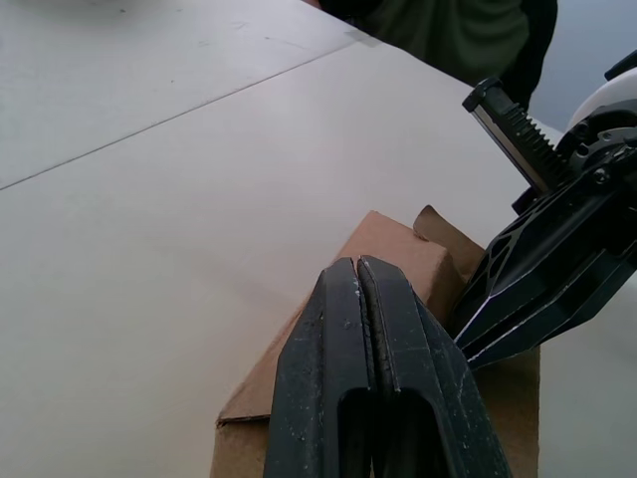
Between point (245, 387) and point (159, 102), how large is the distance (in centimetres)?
27.4

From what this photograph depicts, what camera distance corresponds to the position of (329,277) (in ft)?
0.262

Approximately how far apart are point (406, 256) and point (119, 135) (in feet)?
0.741

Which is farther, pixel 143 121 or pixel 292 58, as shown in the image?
pixel 292 58

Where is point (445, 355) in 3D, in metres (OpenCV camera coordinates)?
(0.021, 0.019, 0.065)

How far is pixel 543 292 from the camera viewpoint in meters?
0.105

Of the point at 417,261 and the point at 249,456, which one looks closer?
the point at 249,456

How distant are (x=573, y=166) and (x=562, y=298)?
6.4 cm

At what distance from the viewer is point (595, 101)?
16.0cm

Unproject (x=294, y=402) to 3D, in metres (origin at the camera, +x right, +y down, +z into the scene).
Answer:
(-0.004, 0.024, 0.057)

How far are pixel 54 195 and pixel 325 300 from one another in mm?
204

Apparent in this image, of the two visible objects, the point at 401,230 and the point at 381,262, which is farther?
the point at 401,230

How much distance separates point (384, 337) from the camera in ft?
0.213

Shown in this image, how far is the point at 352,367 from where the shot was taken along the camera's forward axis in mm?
59

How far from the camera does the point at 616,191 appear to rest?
0.110m

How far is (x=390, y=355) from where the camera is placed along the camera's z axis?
0.062 m

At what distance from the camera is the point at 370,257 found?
0.292 feet

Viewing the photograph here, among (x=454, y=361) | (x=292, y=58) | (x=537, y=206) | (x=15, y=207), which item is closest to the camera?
(x=454, y=361)

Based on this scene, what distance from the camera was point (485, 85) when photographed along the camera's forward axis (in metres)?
0.151

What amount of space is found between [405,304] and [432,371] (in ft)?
0.047

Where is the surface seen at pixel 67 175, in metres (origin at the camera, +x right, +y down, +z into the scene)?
(-0.146, -0.037, 0.225)

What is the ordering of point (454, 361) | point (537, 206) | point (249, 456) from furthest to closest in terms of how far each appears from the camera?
point (537, 206) > point (249, 456) > point (454, 361)

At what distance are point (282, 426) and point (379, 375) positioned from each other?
0.017 metres
